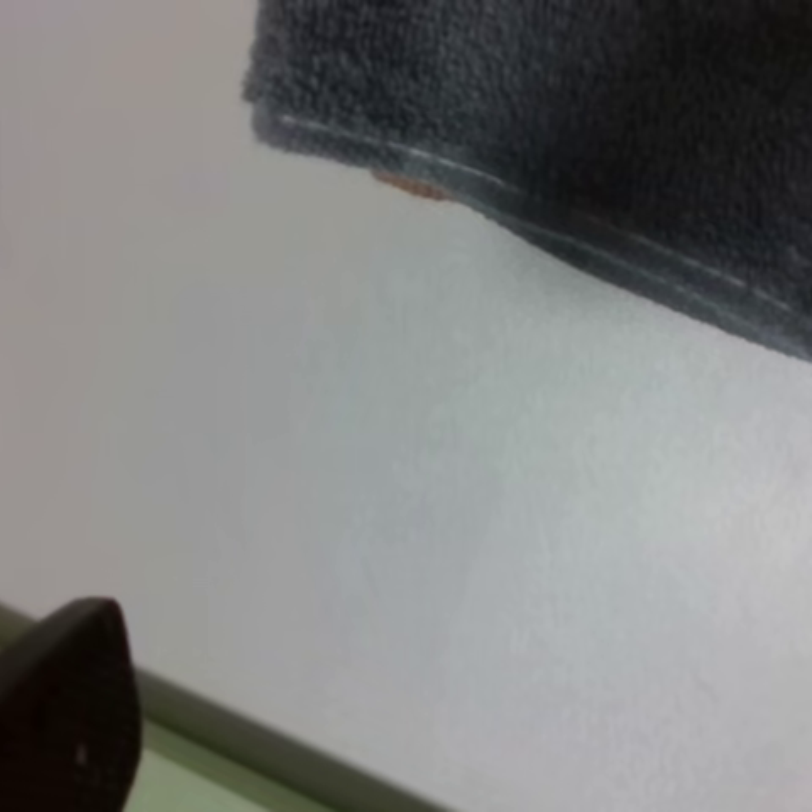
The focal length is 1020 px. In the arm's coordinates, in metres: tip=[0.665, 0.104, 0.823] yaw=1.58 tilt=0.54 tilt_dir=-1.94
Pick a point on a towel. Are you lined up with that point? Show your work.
Towel: pixel (802, 173)
Going straight down, the gripper lands at: (692, 528)
Offset right in the image ≈ 0.023 m
Offset up in the image ≈ 0.057 m
Image right, in the arm's axes = (cos(yaw), sin(yaw)) = (cos(1.58), sin(1.58)) = (-0.009, 1.000)
Image up, in the arm's axes = (-sin(yaw), cos(yaw)) = (-1.000, -0.009)
Move = offset right × image right + offset up × image up = 0.023 × (-0.009, 1.000) + 0.057 × (-1.000, -0.009) = (-0.057, 0.022) m
Target = tip + move = (0.665, 0.104) + (-0.057, 0.022) = (0.608, 0.126) m
Distance to move = √((-0.057)² + 0.022²) = 0.061 m
Lined up (within 0.02 m)? 0.061 ≥ 0.02, so no
